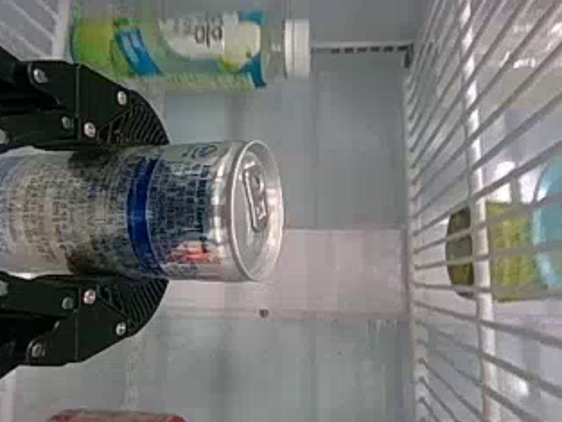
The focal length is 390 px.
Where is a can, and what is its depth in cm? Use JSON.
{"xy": [148, 211], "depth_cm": 13.4}
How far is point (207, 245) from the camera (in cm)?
13.1
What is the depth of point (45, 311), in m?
0.11
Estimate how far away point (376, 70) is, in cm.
42.8
